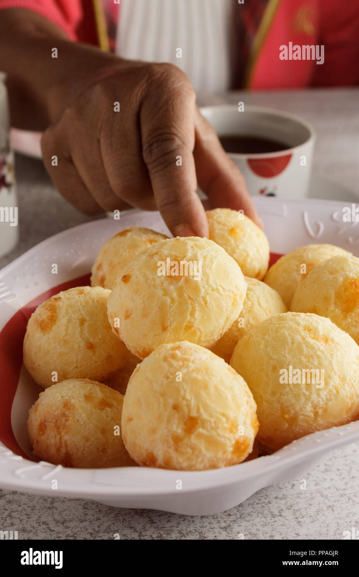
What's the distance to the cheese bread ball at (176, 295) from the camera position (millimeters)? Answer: approx. 353 mm
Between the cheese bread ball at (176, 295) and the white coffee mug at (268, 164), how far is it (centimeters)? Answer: approx. 17.2 cm
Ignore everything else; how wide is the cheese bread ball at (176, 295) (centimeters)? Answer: approx. 4.6 cm
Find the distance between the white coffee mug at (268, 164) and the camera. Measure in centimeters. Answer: approx. 49.7 cm
